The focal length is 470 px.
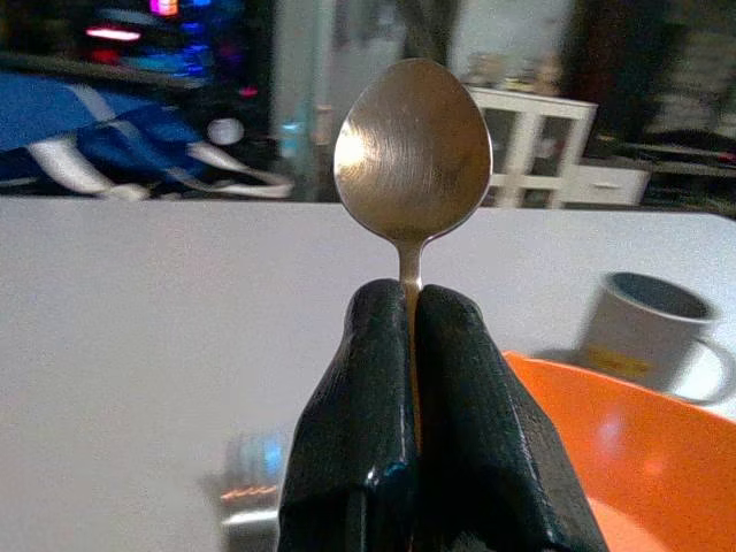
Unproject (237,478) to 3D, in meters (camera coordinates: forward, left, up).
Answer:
(0.233, 0.069, -0.102)

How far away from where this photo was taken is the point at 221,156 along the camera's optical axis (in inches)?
31.39

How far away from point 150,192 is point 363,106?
24.51 inches

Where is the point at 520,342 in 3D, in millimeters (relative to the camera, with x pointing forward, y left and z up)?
(403, -126, -58)

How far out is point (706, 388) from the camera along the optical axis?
1.216 ft

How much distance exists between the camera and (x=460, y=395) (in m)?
0.064

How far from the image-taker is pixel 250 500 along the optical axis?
22.2 centimetres

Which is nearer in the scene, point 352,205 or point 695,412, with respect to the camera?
point 352,205

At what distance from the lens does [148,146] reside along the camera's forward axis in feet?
2.410

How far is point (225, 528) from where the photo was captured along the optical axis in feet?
0.697

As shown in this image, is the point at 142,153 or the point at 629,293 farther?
the point at 142,153

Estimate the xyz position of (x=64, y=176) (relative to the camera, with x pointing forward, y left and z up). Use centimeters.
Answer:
(62.1, 41.5, 13.3)

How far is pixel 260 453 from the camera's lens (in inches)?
9.71

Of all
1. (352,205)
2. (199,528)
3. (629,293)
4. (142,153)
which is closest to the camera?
(352,205)

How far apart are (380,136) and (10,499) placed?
23.6 cm

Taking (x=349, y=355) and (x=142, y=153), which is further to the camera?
(x=142, y=153)

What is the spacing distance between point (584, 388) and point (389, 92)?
222 mm

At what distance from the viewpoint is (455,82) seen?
0.431 feet

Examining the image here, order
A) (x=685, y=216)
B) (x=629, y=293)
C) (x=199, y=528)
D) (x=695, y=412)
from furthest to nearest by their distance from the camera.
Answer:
(x=685, y=216) → (x=629, y=293) → (x=695, y=412) → (x=199, y=528)

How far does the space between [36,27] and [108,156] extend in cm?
51.2

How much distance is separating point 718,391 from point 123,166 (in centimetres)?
77.1

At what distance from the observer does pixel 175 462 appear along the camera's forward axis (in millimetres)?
241

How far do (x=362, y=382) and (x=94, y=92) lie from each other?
779 mm
